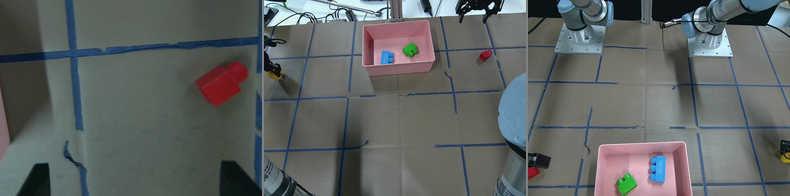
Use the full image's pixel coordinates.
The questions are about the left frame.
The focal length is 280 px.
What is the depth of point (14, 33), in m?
0.350
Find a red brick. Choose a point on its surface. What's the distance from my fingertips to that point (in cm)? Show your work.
Where the fingertips would meet: pixel (133, 168), depth ~ 16.0 cm
Red brick: pixel (221, 83), depth ~ 32.7 cm
Forward = object depth - fingertip depth = 32.7 - 16.0 = 16.7 cm
Right of the fingertips ~ 11.6 cm
Down from the fingertips ~ -3.9 cm
Total distance = sqrt(forward**2 + right**2 + down**2) = sqrt(16.7**2 + 11.6**2 + (-3.9)**2) = 20.7 cm
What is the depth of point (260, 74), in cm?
35.7
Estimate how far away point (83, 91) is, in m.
0.364
